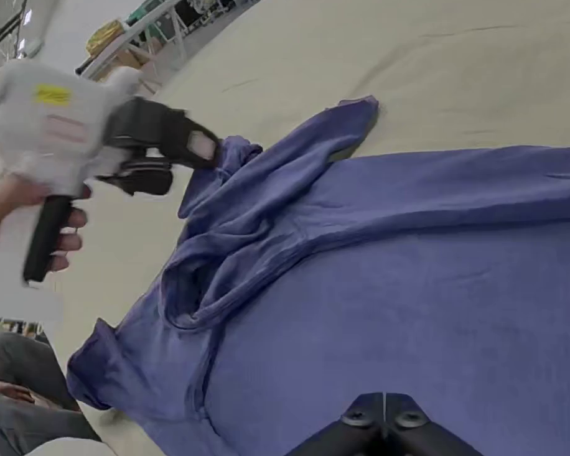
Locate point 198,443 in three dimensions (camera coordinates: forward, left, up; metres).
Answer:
(0.229, 0.073, -0.154)

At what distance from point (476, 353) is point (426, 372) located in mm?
29

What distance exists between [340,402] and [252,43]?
0.898 m

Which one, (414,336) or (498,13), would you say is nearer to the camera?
(414,336)

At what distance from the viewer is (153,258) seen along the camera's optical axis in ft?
1.436

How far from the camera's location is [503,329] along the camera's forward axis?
6.10 inches

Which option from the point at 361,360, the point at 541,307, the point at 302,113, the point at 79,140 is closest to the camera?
the point at 541,307

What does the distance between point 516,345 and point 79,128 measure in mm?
326

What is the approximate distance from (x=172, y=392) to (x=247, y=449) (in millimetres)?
97

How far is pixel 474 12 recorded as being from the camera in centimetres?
38.0

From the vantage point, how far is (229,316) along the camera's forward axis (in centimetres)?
28.2

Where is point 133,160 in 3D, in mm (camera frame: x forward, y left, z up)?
(288, 131, 56)

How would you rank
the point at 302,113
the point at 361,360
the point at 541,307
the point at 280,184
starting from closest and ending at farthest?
the point at 541,307 < the point at 361,360 < the point at 280,184 < the point at 302,113

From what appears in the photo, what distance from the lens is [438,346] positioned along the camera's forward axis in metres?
0.172

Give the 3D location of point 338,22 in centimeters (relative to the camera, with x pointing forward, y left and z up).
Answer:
(61.1, -8.1, 40.0)

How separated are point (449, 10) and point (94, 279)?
0.680 m

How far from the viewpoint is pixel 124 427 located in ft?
0.962

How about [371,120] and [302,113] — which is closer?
[371,120]

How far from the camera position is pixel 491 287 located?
17.2cm

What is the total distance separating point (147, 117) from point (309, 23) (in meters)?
0.576

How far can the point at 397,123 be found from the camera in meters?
0.311

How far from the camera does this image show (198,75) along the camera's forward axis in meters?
0.958

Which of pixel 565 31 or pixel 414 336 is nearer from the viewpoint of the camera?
pixel 414 336
